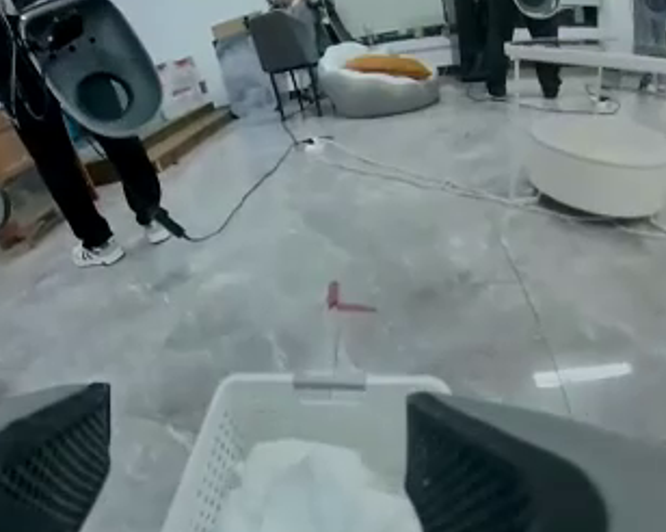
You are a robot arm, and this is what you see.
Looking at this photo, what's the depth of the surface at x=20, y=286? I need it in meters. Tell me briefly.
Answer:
Relative to the camera, the surface at x=20, y=286 sits at a depth of 0.99 m.
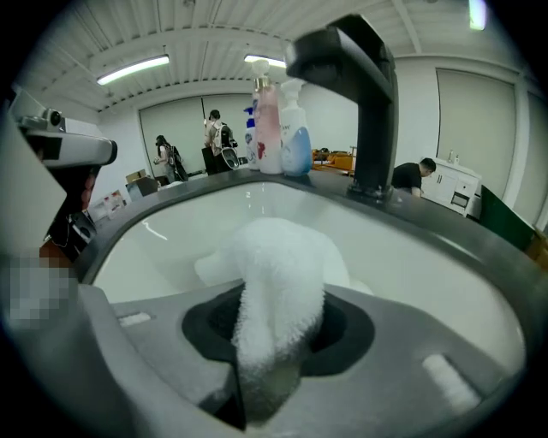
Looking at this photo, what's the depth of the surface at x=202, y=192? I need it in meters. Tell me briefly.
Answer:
Relative to the camera, the surface at x=202, y=192 sits at a depth of 0.25 m.
